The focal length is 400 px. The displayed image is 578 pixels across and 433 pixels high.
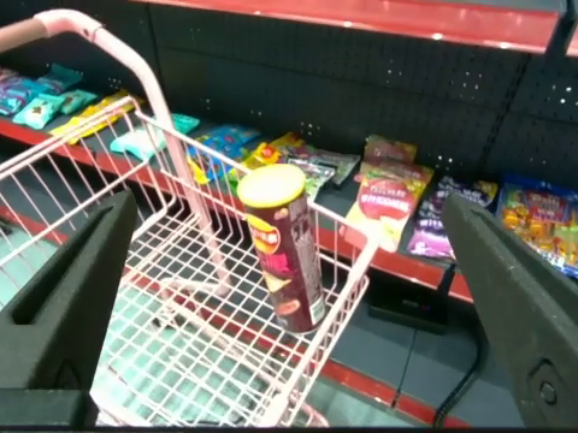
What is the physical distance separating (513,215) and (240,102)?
663 mm

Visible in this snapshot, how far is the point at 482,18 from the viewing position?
1.440 feet

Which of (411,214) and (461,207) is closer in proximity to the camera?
(461,207)

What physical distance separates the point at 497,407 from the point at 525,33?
81.8cm

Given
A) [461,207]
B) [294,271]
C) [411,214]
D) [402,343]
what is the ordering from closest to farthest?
[461,207] < [294,271] < [411,214] < [402,343]

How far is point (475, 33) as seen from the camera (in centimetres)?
44.7

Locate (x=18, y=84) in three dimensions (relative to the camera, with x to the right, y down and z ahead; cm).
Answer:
(-85.7, -41.8, 117.7)

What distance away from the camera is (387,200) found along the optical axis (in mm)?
762

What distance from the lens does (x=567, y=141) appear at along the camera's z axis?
0.763 meters

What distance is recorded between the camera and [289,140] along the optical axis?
0.957 meters

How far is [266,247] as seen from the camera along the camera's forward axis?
1.290 ft

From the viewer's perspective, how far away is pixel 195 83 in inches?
40.23

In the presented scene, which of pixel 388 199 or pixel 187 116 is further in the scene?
pixel 187 116

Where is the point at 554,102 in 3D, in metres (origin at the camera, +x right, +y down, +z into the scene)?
(0.474, -0.204, 0.733)

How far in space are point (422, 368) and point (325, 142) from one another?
599 mm

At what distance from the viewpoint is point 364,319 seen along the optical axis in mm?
1043

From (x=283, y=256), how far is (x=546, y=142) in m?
0.651

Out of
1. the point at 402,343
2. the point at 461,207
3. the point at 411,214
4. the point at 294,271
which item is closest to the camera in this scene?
the point at 461,207

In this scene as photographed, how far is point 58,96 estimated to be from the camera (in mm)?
1139

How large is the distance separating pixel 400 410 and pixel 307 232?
73.2 cm

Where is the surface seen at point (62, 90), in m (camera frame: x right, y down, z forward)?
(-0.700, -0.389, 1.157)

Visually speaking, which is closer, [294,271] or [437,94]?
[294,271]

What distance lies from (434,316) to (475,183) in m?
0.367
